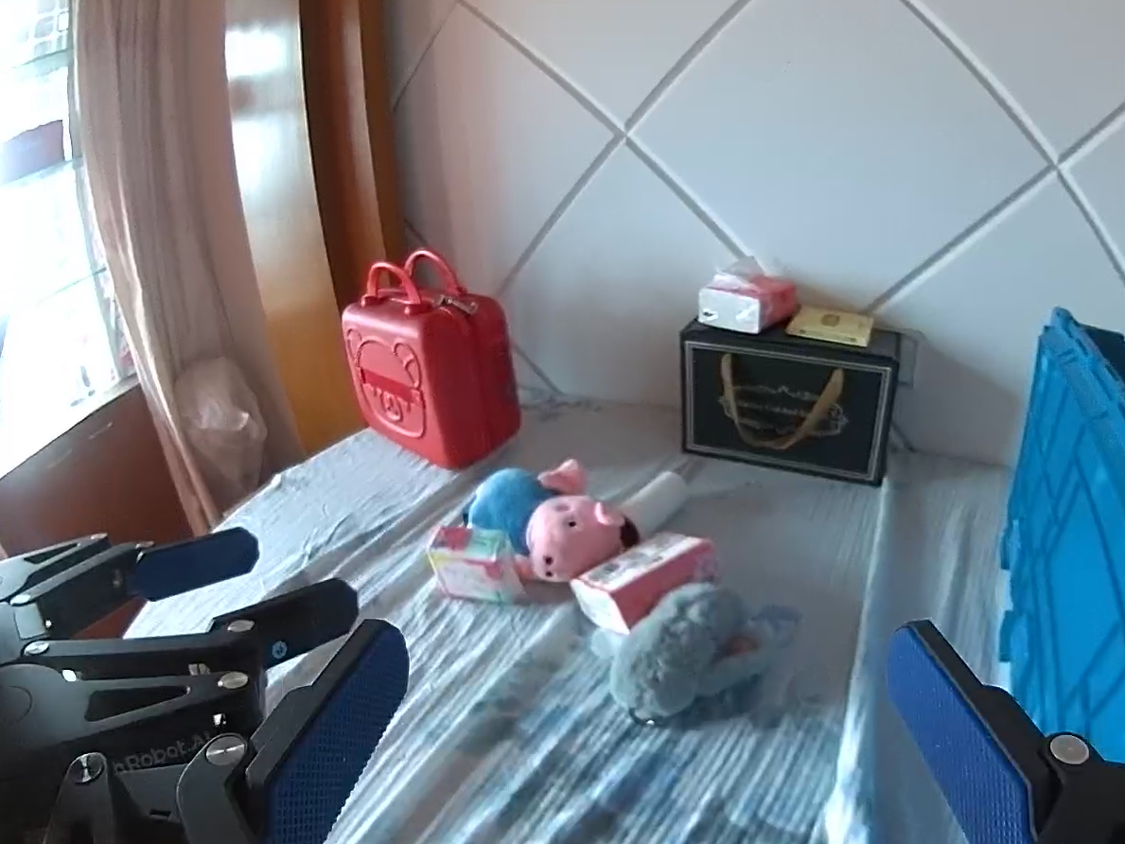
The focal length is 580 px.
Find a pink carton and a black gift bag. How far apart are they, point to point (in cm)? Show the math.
Pink carton: at (646, 577), depth ≈ 51.7 cm
Black gift bag: at (788, 405), depth ≈ 73.0 cm
Difference across the image ≈ 24.7 cm
Depth difference = 73.0 - 51.7 = 21.3 cm
Distance = sqrt(difference across the image^2 + depth difference^2) = sqrt(24.7^2 + 21.3^2) = 32.6 cm
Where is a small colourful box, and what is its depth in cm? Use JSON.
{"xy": [476, 572], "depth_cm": 57.4}
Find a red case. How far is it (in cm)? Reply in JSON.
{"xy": [433, 377], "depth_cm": 73.8}
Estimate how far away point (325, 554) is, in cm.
64.1
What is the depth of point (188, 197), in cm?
131.6
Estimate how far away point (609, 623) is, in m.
0.527
